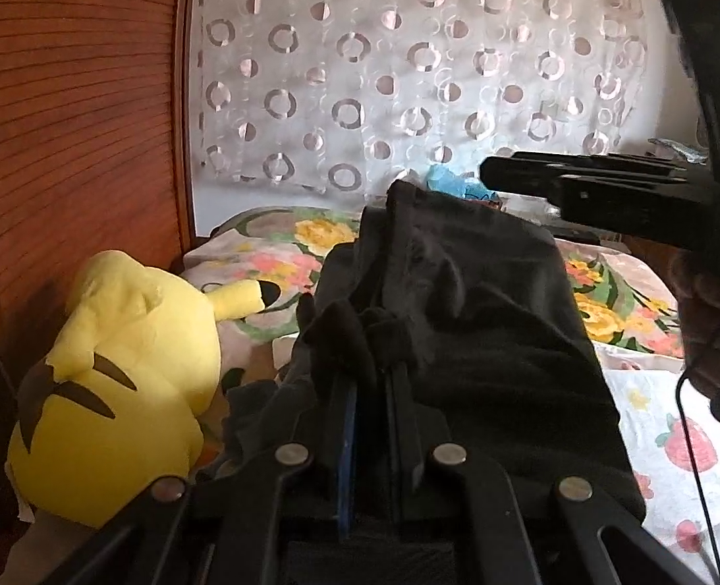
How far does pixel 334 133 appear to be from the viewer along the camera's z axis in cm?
181.2

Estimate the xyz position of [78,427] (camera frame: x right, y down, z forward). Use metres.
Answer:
(-0.278, 0.136, 0.313)

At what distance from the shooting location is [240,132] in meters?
1.818

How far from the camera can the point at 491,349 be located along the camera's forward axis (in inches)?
7.03

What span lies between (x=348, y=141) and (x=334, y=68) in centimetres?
36.5

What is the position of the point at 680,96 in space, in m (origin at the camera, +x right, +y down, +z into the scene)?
(1.786, -1.068, 1.525)

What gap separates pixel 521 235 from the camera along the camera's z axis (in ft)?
0.814

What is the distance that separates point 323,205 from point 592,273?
4.349ft

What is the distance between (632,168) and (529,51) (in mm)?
1833

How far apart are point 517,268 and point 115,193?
0.775 metres

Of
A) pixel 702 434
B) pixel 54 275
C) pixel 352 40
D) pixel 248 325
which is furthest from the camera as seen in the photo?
pixel 352 40

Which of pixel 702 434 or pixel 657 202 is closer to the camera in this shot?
pixel 657 202

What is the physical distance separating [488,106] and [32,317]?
1.903m

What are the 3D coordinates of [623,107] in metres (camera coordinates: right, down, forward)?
(1.348, -0.932, 1.594)

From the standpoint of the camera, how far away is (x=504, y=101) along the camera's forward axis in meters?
1.684

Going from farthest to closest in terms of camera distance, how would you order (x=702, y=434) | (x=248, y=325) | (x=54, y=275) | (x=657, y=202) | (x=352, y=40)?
(x=352, y=40)
(x=248, y=325)
(x=54, y=275)
(x=702, y=434)
(x=657, y=202)

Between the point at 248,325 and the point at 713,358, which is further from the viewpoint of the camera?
the point at 248,325

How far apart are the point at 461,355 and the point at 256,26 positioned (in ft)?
6.296

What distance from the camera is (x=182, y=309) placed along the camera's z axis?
50.5cm

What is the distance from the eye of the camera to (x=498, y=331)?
190 millimetres

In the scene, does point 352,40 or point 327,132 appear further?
point 327,132

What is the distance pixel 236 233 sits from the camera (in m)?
1.118

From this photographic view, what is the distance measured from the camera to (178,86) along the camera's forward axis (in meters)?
0.851
